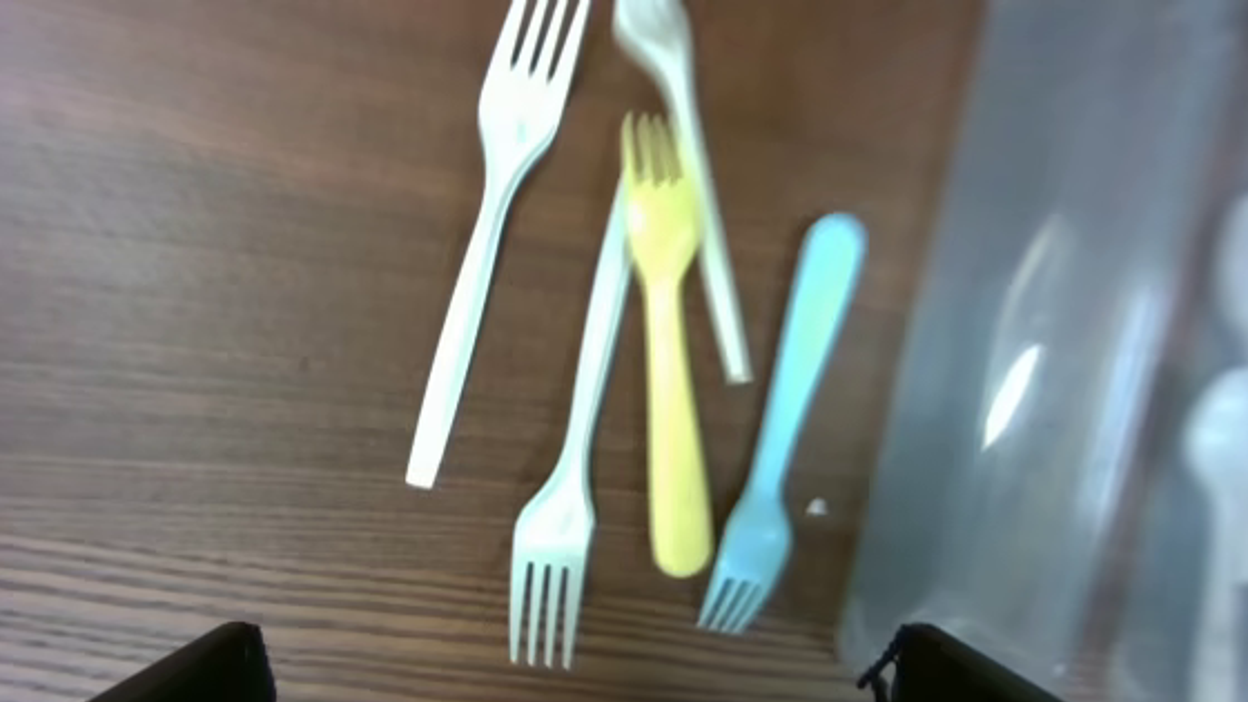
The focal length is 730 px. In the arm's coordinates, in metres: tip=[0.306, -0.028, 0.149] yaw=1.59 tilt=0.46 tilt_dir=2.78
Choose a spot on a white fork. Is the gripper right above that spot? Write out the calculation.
White fork: pixel (527, 81)
Going straight down, the gripper lands at: (497, 485)
Gap right in the picture ≈ 0.009 m
Gap up in the picture ≈ 0.137 m
Picture right, in the arm's axes = (cos(yaw), sin(yaw)) = (cos(1.59), sin(1.59)) = (-0.019, 1.000)
Picture up, in the arm's axes = (-sin(yaw), cos(yaw)) = (-1.000, -0.019)
Move = gap right × picture right + gap up × picture up = 0.009 × (-0.019, 1.000) + 0.137 × (-1.000, -0.019) = (-0.137, 0.006) m
Goal = tip + move = (0.306, -0.028) + (-0.137, 0.006) = (0.169, -0.022) m
Distance to move = √((-0.137)² + 0.006²) = 0.137 m
Lined up (within 0.02 m)? 0.137 ≥ 0.02, so no
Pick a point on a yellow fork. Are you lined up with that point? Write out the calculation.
Yellow fork: pixel (665, 223)
Going straight down, the gripper lands at: (497, 485)
Gap right in the picture ≈ 0.057 m
Gap up in the picture ≈ 0.091 m
Picture right, in the arm's axes = (cos(yaw), sin(yaw)) = (cos(1.59), sin(1.59)) = (-0.019, 1.000)
Picture up, in the arm's axes = (-sin(yaw), cos(yaw)) = (-1.000, -0.019)
Move = gap right × picture right + gap up × picture up = 0.057 × (-0.019, 1.000) + 0.091 × (-1.000, -0.019) = (-0.092, 0.055) m
Goal = tip + move = (0.306, -0.028) + (-0.092, 0.055) = (0.214, 0.027) m
Distance to move = √((-0.092)² + 0.055²) = 0.107 m
Lined up (within 0.02 m)? 0.107 ≥ 0.02, so no
